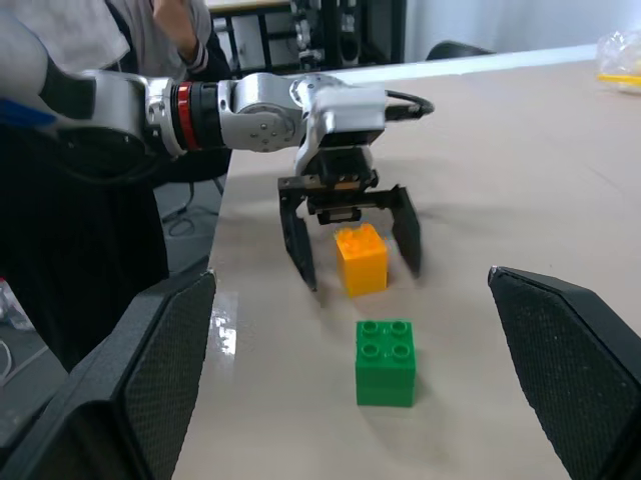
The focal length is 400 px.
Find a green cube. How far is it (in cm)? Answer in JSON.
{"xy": [386, 359], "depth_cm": 20.2}
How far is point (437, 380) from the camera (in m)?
0.228
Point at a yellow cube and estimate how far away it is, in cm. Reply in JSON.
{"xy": [362, 250], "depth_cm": 26.9}
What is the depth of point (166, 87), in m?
0.334
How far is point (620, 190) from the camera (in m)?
0.366
